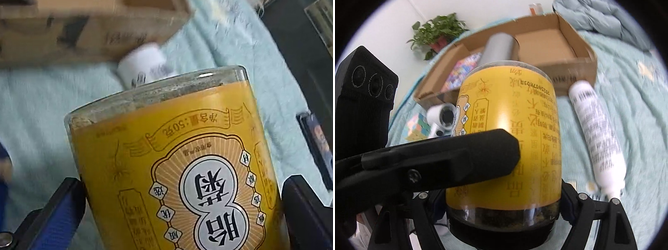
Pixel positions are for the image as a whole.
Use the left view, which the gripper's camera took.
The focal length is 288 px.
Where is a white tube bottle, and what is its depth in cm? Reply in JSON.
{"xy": [144, 65], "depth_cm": 25.0}
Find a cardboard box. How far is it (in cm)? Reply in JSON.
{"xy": [99, 39], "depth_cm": 21.6}
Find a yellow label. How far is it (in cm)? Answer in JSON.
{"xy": [183, 174], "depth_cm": 8.9}
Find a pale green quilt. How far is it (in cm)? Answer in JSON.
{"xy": [230, 39], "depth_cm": 47.9}
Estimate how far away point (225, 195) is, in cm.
9.1
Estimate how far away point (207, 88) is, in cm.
9.4
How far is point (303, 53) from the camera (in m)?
2.41
